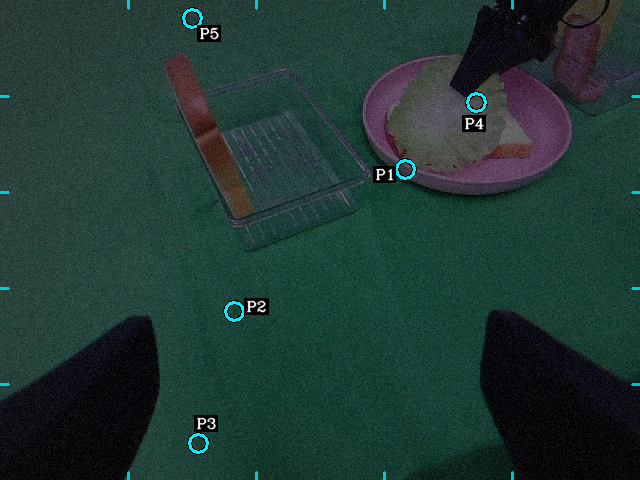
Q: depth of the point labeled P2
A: Around 40.6 cm.
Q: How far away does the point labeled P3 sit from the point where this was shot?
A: I'd estimate 34.1 cm.
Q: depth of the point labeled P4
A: 48.1 cm from the camera.
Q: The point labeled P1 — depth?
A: Maybe 48.1 cm.
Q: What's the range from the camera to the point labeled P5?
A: 72.5 cm, roughly.
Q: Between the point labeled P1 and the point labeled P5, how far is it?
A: Just about 43.7 cm.
